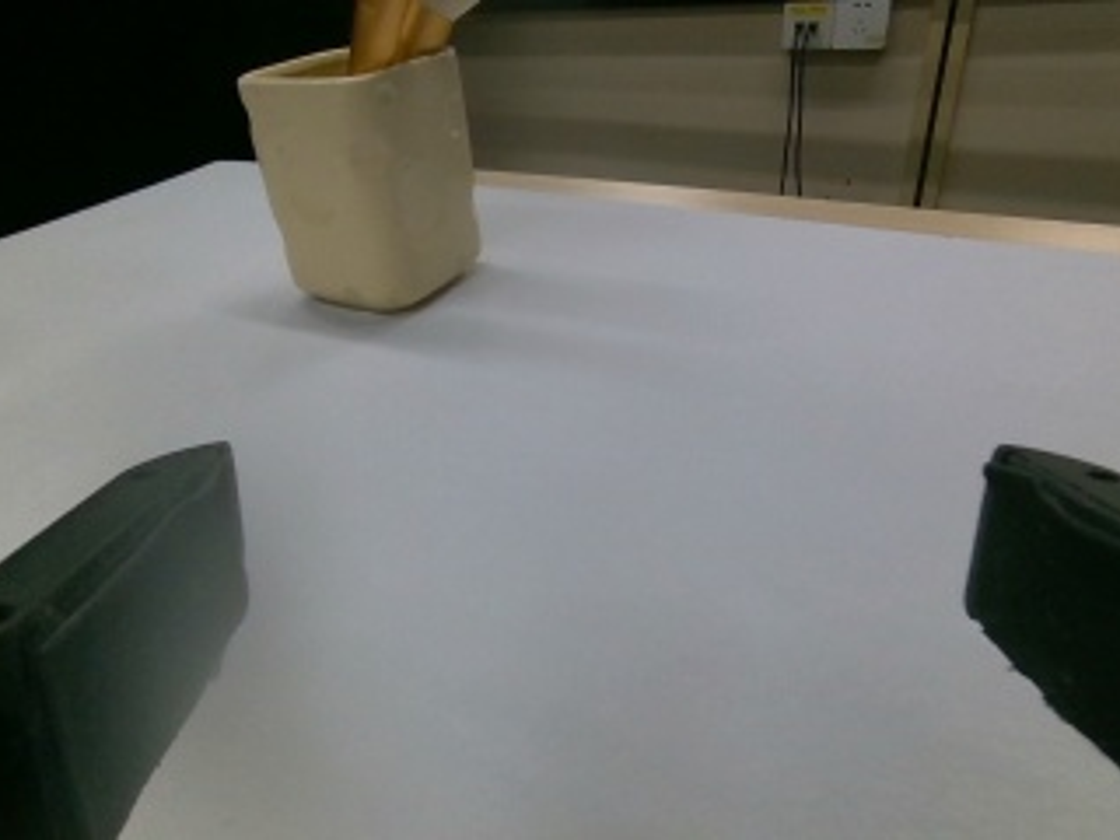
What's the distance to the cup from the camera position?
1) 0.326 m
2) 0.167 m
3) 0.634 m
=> 1
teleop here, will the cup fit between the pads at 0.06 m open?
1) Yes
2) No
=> 2
